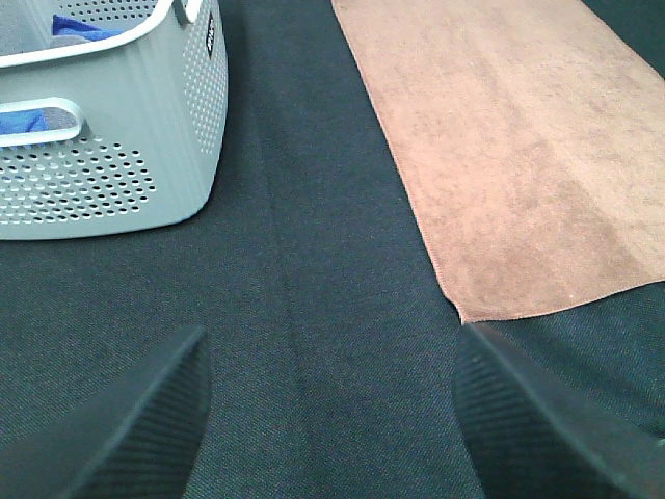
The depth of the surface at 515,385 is four inches.
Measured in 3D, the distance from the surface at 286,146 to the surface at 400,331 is nine inches.
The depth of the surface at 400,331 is fifteen inches.
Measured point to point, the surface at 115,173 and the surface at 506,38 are twenty inches apart.
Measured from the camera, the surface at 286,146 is twenty-one inches away.
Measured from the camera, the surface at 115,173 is sixteen inches away.
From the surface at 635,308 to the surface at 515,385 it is fifteen inches.
